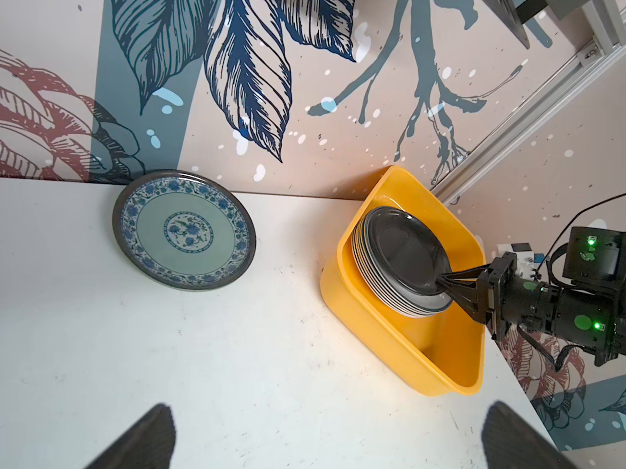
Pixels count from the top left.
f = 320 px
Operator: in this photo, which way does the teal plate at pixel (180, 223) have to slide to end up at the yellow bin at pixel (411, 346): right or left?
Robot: Right
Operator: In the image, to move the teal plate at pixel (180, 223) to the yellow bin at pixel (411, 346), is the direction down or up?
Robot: Down
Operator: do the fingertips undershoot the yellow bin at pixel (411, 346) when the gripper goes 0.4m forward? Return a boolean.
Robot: False
